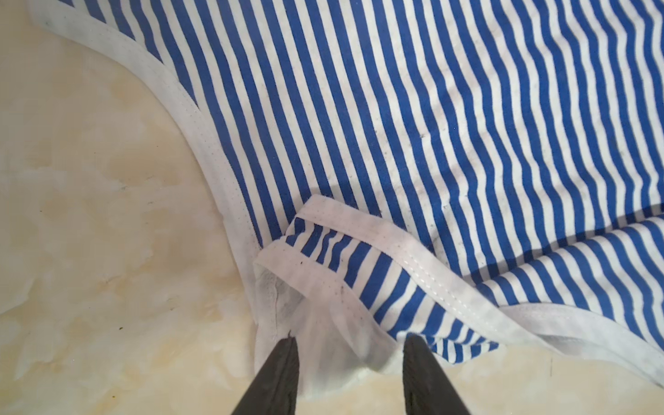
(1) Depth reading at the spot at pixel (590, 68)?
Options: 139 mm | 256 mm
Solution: 139 mm
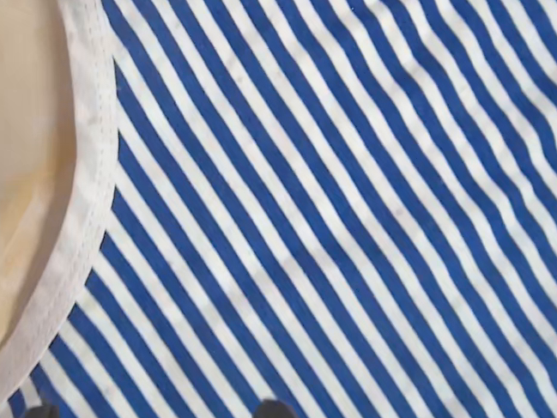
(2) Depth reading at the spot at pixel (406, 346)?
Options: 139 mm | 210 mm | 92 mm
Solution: 210 mm
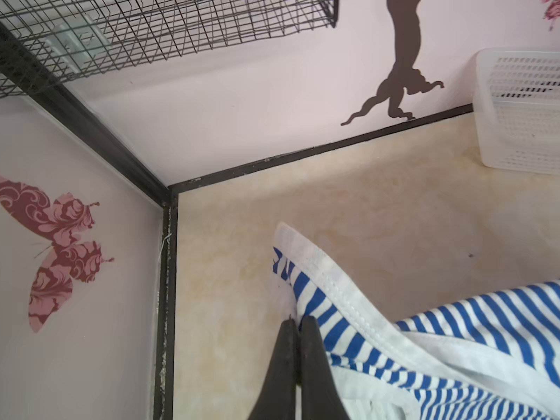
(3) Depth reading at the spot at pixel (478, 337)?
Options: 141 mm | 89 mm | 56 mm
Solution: 141 mm
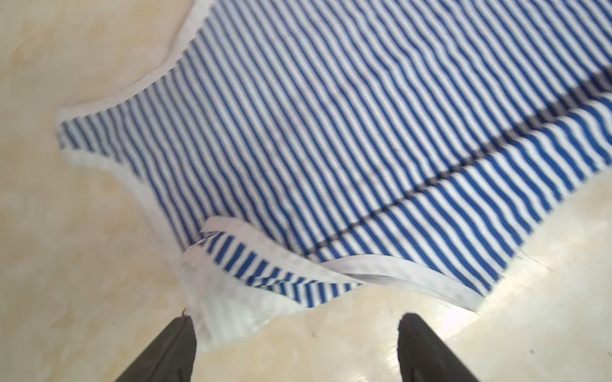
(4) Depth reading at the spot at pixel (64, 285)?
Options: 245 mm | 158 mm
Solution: 245 mm
